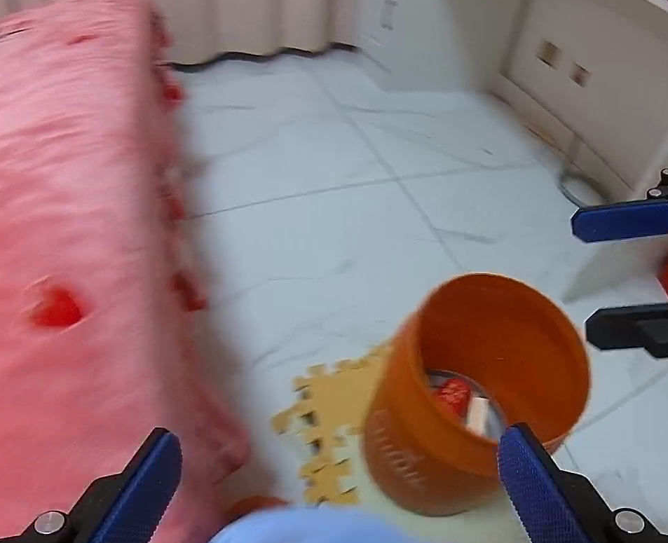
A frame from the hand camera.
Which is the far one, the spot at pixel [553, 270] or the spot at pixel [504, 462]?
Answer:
The spot at pixel [553, 270].
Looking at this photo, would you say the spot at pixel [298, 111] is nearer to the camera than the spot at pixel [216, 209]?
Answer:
Nope.
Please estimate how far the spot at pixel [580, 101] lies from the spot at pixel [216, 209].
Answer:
1.30 m.
